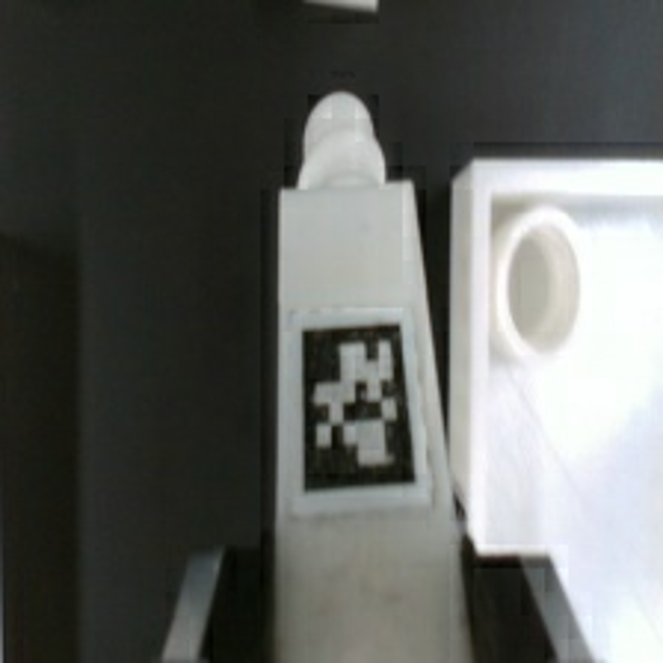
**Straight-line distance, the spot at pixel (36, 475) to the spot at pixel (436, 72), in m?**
0.19 meters

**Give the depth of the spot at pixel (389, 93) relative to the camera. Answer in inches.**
Estimated at 8 inches.

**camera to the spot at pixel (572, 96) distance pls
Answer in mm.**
About 191 millimeters.

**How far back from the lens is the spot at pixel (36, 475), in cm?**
It's roughly 19 centimeters from the lens.

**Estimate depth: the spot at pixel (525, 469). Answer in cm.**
Maybe 19 centimeters.

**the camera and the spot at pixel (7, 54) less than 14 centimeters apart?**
No.

